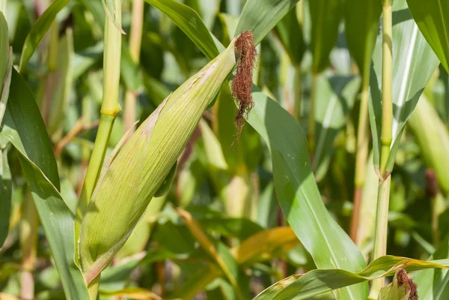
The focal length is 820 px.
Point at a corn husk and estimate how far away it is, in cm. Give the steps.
Pixel: (144, 165)
Edge pixels: (81, 264), (232, 43)
Apparent size = √((232 − 81)² + (264 − 43)²) = 268 px
Actual size ≈ 24.1 cm
Depth = focal length × actual size / apparent size = 820 × 24.1 / 268 = 73.7 cm
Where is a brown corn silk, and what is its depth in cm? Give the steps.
Pixel: (244, 78)
Edge pixels: (237, 137), (246, 31)
Apparent size = √((246 − 237)² + (137 − 31)²) = 106 px
Actual size ≈ 9.8 cm
Depth = focal length × actual size / apparent size = 820 × 9.8 / 106 = 75.8 cm
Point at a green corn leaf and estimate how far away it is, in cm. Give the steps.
Pixel: (304, 192)
Edge pixels: (254, 91), (353, 298)
Apparent size = √((353 − 254)² + (298 − 91)²) = 229 px
Actual size ≈ 24.1 cm
Depth = focal length × actual size / apparent size = 820 × 24.1 / 229 = 86.3 cm
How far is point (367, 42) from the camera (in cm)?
112.8
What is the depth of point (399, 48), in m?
0.913
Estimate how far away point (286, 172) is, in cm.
86.0
